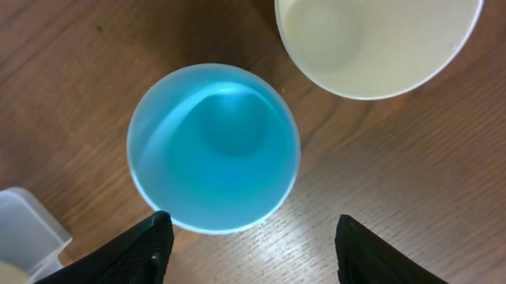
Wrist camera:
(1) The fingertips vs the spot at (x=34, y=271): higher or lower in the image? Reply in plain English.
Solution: In the image, the fingertips appear higher than the spot at (x=34, y=271).
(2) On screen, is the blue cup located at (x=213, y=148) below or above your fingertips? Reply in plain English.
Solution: The blue cup located at (x=213, y=148) appears above the fingertips in the picture.
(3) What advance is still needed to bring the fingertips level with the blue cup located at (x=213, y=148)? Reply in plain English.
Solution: Measured along the approach axis, the fingertips are short of the blue cup located at (x=213, y=148) by 0.099 meters.
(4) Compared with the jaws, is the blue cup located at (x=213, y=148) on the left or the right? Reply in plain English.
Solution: With respect to the fingers, the blue cup located at (x=213, y=148) is located on the left.
